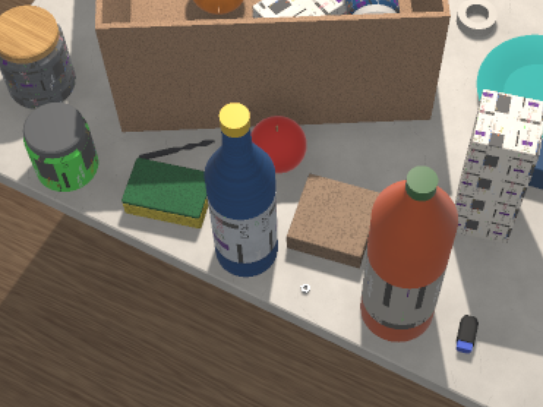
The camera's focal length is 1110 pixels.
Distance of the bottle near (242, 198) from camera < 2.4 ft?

no

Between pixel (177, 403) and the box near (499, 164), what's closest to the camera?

the box near (499, 164)

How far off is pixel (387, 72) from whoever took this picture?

4.4 ft

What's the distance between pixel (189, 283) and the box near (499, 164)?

3.9 ft

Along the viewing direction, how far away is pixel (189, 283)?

7.5 ft

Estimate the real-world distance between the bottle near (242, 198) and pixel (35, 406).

3.8 ft

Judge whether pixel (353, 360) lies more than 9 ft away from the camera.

no

